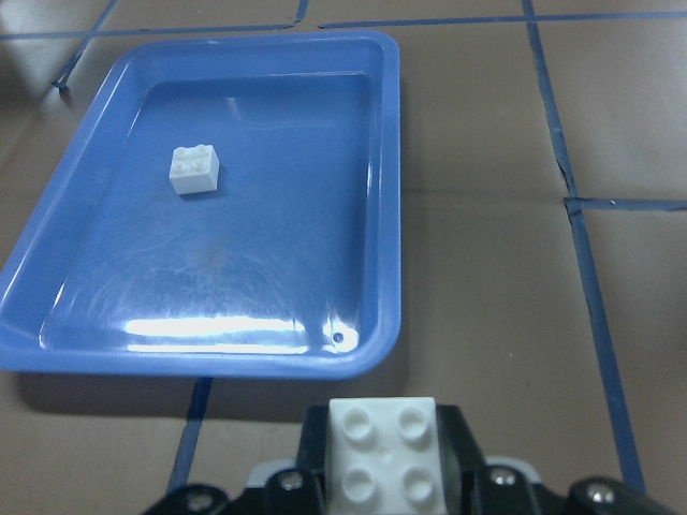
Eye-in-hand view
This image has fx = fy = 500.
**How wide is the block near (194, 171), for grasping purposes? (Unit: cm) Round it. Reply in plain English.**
The block near (194, 171): about 4 centimetres.

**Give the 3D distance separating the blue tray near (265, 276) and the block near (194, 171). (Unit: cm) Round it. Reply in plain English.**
It's about 11 centimetres.

